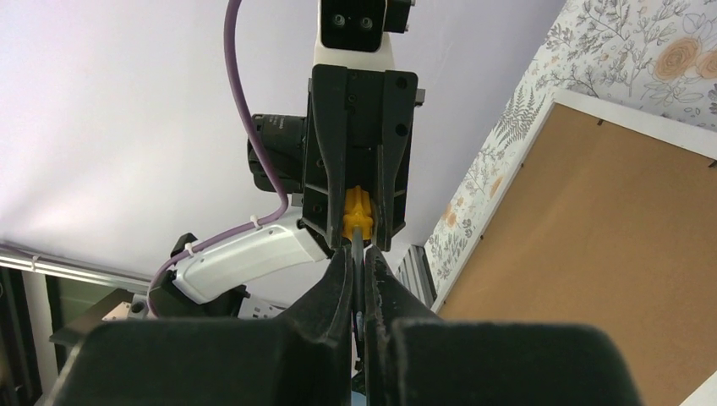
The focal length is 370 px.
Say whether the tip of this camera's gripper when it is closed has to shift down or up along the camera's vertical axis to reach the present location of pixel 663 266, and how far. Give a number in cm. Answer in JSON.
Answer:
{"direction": "down", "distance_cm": 2.8}

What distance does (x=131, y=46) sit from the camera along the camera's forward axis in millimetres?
589

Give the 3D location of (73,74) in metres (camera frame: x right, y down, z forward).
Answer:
(-0.488, -0.224, 0.612)

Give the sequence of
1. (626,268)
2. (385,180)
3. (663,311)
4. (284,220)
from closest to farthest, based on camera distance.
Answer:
(385,180)
(663,311)
(626,268)
(284,220)

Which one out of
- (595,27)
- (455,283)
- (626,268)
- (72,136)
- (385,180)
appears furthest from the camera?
(72,136)

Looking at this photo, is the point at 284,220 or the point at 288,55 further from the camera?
the point at 288,55

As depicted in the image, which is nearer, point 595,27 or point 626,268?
point 626,268

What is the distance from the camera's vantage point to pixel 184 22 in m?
0.570

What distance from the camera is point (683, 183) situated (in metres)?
0.283

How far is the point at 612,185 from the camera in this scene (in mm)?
345

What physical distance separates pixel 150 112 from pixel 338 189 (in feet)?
2.001

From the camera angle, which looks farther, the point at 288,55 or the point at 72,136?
the point at 72,136

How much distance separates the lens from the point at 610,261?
0.325 meters

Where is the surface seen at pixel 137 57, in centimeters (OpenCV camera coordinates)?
(-37.2, -24.7, 59.9)

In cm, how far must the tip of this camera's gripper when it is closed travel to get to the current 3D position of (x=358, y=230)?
2.8

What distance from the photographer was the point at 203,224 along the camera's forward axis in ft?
2.549

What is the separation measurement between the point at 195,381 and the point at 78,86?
79.1 cm

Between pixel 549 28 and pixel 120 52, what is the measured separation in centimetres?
69.8

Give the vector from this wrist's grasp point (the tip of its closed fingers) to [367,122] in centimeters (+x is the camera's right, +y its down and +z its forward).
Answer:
(0.4, -7.4, 9.0)

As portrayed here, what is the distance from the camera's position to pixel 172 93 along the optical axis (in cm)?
63.1

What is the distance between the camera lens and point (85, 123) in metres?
0.656

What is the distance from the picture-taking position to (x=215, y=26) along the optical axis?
0.575 metres

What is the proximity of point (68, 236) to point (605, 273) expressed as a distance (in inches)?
38.50

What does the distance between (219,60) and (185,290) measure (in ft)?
1.276

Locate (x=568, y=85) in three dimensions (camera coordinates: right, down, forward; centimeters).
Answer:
(27.1, -16.0, 47.5)

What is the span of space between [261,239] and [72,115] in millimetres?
534

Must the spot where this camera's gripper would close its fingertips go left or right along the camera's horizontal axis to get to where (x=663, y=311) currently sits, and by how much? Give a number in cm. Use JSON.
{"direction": "right", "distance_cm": 22.8}
